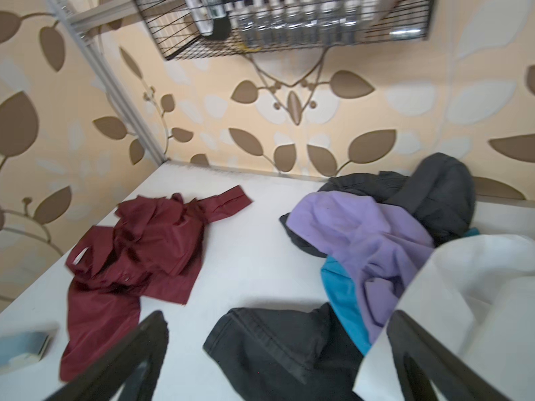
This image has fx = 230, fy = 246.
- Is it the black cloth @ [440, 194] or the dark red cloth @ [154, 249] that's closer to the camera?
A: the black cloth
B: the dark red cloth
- A
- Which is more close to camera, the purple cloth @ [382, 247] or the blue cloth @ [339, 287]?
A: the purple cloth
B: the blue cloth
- A
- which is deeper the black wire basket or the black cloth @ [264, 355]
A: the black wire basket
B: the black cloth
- A
